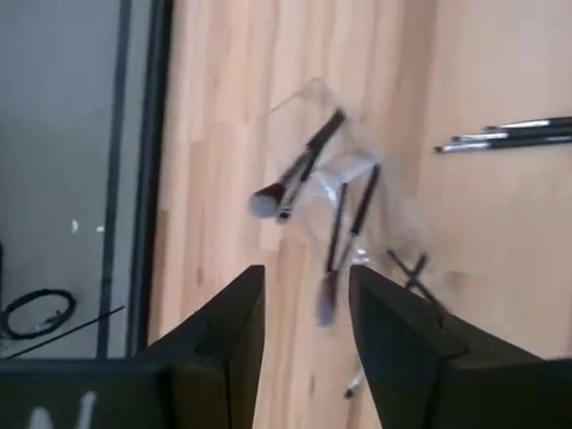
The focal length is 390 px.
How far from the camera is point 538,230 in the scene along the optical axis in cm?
28.3

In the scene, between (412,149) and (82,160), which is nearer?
(412,149)

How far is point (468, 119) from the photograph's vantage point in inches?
11.90

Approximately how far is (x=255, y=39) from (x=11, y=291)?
2.201 metres

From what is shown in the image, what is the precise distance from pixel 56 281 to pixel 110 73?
1.013 metres

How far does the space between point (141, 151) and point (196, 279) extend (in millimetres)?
153

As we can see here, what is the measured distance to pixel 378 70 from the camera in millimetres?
332

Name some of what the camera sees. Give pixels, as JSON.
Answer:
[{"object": "clear cup", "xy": [333, 191]}]

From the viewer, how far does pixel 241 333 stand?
0.069m

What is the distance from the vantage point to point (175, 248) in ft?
1.389

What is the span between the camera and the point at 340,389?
13.57 inches

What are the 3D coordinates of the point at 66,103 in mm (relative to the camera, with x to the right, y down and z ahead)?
(-1045, -529, 1791)

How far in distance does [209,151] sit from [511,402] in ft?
1.266

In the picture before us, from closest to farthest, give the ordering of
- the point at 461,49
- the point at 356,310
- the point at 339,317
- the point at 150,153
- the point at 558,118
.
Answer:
the point at 356,310
the point at 558,118
the point at 461,49
the point at 339,317
the point at 150,153

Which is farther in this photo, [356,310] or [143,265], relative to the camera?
[143,265]

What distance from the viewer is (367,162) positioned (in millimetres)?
335

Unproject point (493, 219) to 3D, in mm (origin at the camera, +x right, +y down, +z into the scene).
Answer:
(157, 4, 295)

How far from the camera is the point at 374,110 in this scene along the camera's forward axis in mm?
332
